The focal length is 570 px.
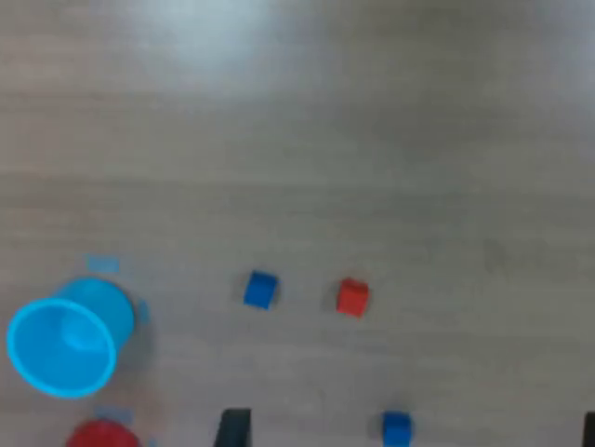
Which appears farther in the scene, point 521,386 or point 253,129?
point 521,386

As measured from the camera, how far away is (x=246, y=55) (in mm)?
495

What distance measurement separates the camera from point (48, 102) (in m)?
0.519

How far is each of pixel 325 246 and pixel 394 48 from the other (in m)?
0.187

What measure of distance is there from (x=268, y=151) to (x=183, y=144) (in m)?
0.078

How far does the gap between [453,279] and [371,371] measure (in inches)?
4.98

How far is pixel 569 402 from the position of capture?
1.894 feet

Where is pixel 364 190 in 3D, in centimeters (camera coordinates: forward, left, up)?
(52.3, -6.3, 3.2)

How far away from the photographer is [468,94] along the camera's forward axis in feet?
1.614

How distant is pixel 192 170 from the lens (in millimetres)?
529

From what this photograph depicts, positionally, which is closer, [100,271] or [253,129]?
[253,129]

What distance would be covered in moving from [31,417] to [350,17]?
0.530 m

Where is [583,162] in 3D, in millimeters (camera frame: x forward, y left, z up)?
(503, -251, 55)

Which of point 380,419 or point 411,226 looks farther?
point 380,419

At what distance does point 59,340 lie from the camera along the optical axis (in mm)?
576

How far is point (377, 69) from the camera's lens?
491 millimetres

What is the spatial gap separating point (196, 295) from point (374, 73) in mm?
272

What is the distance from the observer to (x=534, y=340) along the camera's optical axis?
0.558 metres

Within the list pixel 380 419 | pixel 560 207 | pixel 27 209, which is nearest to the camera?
pixel 560 207

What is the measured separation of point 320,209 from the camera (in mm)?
532

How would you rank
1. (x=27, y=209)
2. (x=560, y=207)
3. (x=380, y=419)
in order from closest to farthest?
(x=560, y=207) < (x=27, y=209) < (x=380, y=419)

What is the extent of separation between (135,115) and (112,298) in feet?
0.572

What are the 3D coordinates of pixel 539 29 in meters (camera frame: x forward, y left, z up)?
(0.473, -0.200, 0.161)
